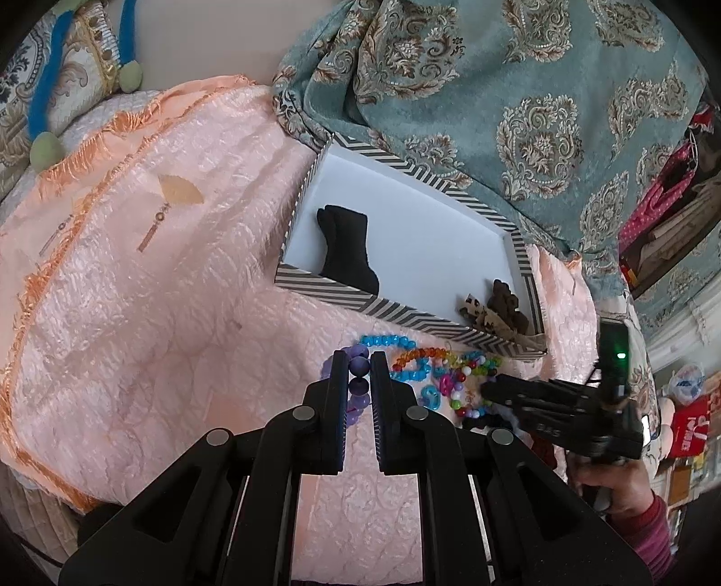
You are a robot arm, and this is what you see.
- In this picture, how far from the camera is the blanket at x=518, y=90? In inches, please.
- The camera sees the blanket at x=518, y=90 at a depth of 12.9 in.
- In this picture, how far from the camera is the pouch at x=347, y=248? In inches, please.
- The camera sees the pouch at x=347, y=248 at a depth of 9.4 in.
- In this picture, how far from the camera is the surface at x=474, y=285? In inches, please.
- The camera sees the surface at x=474, y=285 at a depth of 13.2 in.
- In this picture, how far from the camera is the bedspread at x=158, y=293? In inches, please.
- The camera sees the bedspread at x=158, y=293 at a depth of 6.3 in.
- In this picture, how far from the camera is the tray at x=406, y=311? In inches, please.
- The camera sees the tray at x=406, y=311 at a depth of 9.2 in.
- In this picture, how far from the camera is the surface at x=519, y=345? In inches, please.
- The camera sees the surface at x=519, y=345 at a depth of 10.5 in.
